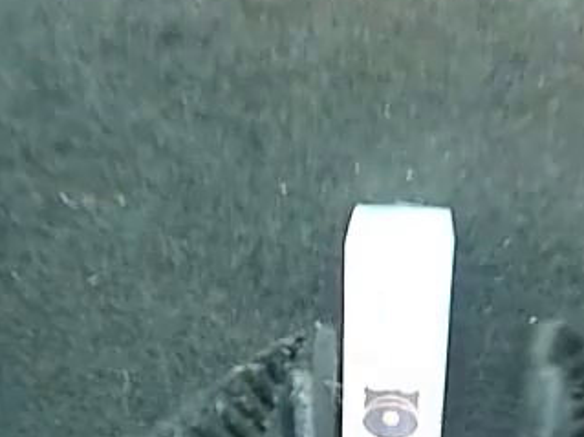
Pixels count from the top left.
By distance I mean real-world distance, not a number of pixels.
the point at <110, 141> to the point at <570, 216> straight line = 0.079 m.
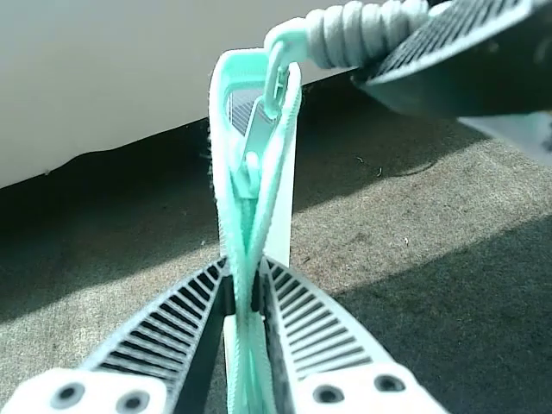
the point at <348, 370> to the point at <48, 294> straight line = 0.437 m.
